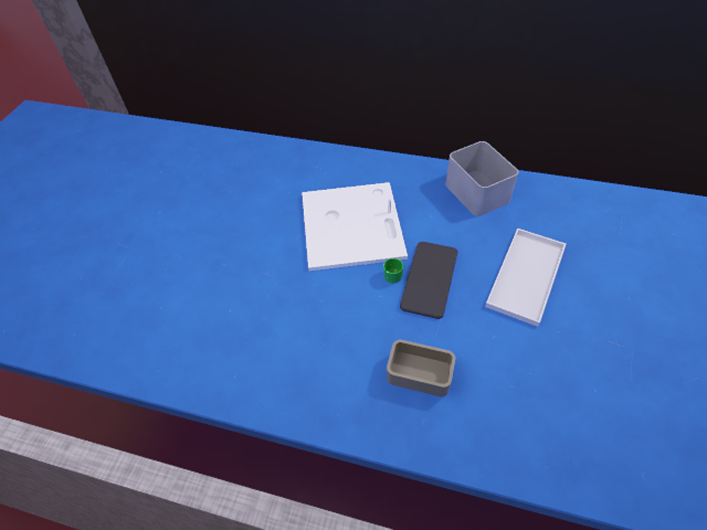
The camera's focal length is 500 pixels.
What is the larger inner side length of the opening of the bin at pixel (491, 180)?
About 10.0 cm.
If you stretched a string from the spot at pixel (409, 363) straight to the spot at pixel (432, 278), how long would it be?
About 15.4 cm.
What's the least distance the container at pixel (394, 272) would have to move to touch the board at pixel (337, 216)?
About 1.6 cm.
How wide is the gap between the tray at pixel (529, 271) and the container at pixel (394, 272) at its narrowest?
About 13.7 cm.
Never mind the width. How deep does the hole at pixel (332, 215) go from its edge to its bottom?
About 0.8 cm.
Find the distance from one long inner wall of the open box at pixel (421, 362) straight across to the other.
About 4.7 cm.
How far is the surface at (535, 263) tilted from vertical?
About 90 degrees.
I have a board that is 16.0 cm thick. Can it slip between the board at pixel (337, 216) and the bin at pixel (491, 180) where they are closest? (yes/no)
No.
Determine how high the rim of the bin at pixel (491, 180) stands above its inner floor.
About 6.7 cm.
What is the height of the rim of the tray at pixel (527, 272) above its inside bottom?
About 0.9 cm.
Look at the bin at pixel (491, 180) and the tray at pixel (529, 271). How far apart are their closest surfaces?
About 6.2 cm.
